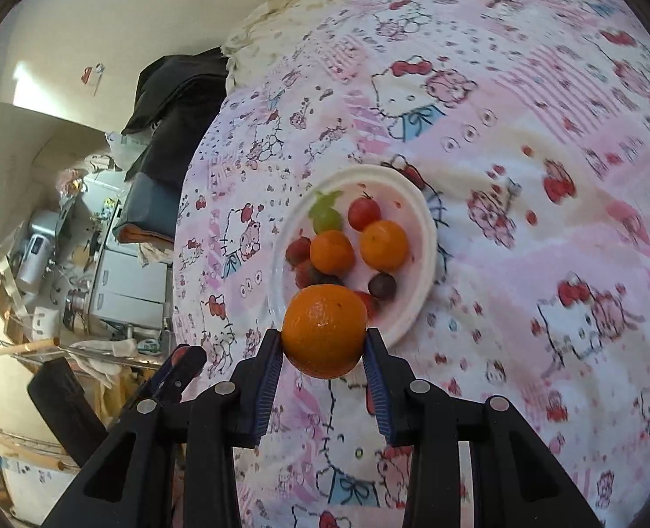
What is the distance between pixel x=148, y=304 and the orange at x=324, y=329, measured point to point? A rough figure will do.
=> The direct distance between pixel x=148, y=304 and the orange at x=324, y=329 works out to 274 cm.
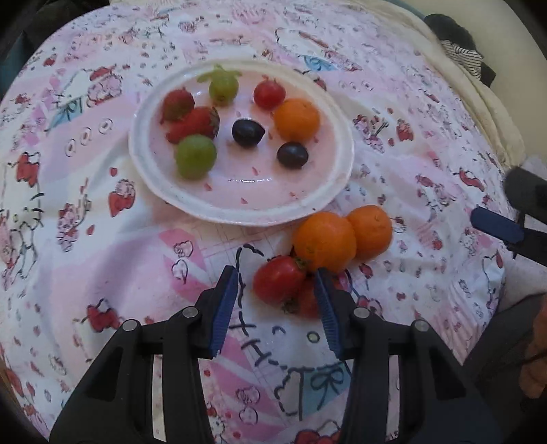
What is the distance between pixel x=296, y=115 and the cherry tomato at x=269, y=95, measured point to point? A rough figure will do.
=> The direct distance between pixel x=296, y=115 and the cherry tomato at x=269, y=95 works out to 4 cm.
